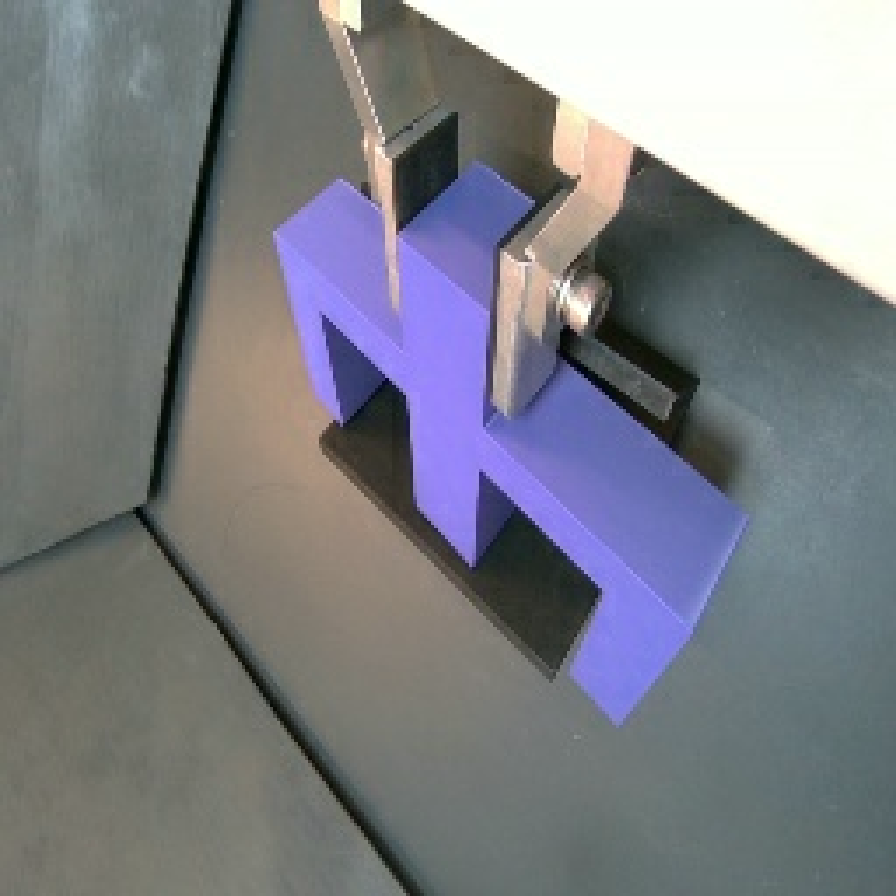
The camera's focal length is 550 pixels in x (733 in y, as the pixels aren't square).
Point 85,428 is 1.4 inches above the tabletop.
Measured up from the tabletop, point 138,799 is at 2.4 inches.
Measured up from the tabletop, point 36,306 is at 2.4 inches.
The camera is 8.2 inches above the tabletop.
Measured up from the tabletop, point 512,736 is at 0.0 inches.
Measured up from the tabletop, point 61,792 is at 3.2 inches.
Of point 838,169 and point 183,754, point 838,169 is higher.
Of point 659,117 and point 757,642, point 659,117 is higher.
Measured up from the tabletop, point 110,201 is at 1.5 inches.
